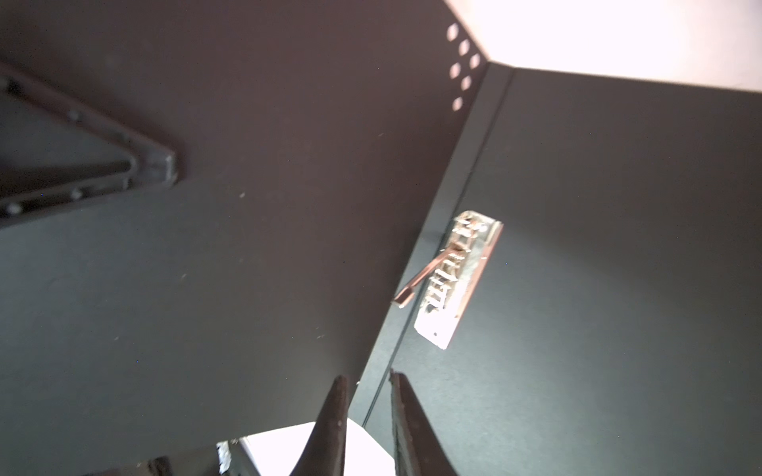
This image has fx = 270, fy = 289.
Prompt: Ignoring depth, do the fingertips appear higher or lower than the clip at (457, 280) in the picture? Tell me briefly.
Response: The fingertips are lower in the picture.

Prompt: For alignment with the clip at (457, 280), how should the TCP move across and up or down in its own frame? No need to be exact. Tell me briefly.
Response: Shift 72 millimetres to the right and 33 millimetres down.

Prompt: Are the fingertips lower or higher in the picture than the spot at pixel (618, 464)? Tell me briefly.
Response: In the picture, the fingertips appear higher than the spot at pixel (618, 464).

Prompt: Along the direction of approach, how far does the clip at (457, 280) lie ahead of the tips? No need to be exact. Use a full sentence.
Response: The remaining forward travel before the fingers are even with the clip at (457, 280) is 107 millimetres.

